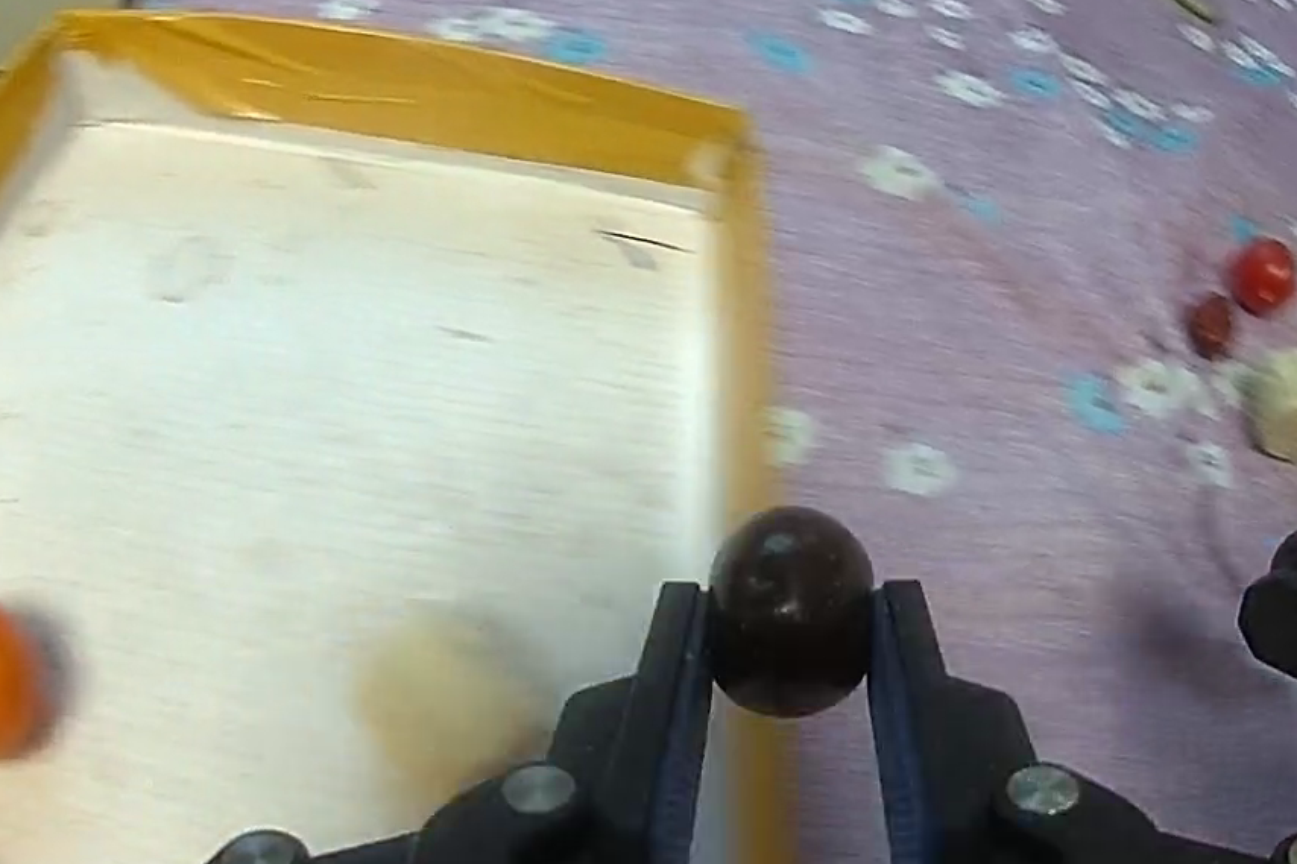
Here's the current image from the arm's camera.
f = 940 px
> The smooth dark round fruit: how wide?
~2.1 centimeters
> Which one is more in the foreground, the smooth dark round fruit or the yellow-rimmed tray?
the smooth dark round fruit
